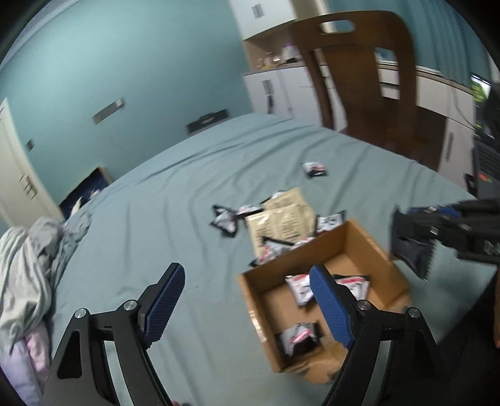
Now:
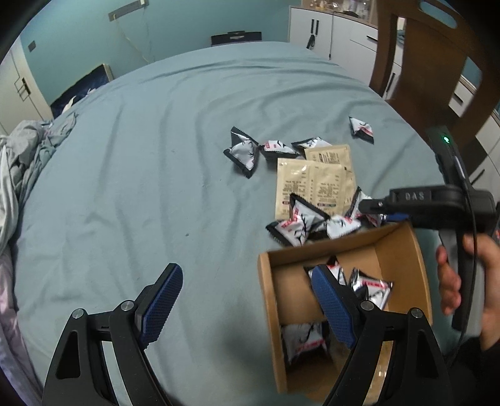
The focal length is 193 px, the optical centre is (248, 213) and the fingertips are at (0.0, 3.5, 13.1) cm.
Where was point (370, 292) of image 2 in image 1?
[347, 287]
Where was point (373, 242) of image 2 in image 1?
[341, 249]
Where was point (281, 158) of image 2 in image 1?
[248, 216]
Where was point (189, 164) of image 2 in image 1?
[190, 240]
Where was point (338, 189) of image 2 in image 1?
[297, 222]
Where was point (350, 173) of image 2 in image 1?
[305, 207]
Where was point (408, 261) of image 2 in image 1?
[369, 253]
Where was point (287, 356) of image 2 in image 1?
[283, 351]
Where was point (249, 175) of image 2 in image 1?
[233, 236]
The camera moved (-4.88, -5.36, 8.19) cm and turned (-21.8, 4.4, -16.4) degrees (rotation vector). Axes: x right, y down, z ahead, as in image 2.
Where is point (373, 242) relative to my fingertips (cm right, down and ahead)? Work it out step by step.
In image 1: (341, 249)
Lens distortion: too large to triangulate
Estimated depth ≈ 21.4 cm
Right of the camera ≈ 16.5 cm
Down from the camera ≈ 3.8 cm
Offset = (right, down, depth) - fingertips = (16.5, 3.8, 21.4) - (0.0, 3.5, 13.1) = (16.5, 0.3, 8.3) cm
If I closed now, would that point be between the fingertips? no
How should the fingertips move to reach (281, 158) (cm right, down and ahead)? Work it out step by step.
In image 1: (248, 216)
Lens distortion: small
With the camera's turn undone = (248, 216) rotated by (21.8, -4.4, 16.4) degrees = (243, 138)
Shift in x = 243 - 281 = -38 px
Pixels from centre = 243 - 248 = -5 px
Depth = (focal length × move right - pixels from centre × move ahead) / shift = (193 × (-4.88) - (-5) × 8.19) / (-38) = (-941.84 - (-40.95)) / (-38) = -900.89 / (-38) = 23.7 cm
Right of the camera ≈ 4.2 cm
Down from the camera ≈ -7.0 cm
Offset = (right, down, depth) - fingertips = (4.2, -7.0, 23.7) - (0.0, 3.5, 13.1) = (4.2, -10.5, 10.6) cm
If I closed now, would that point be between the fingertips? no
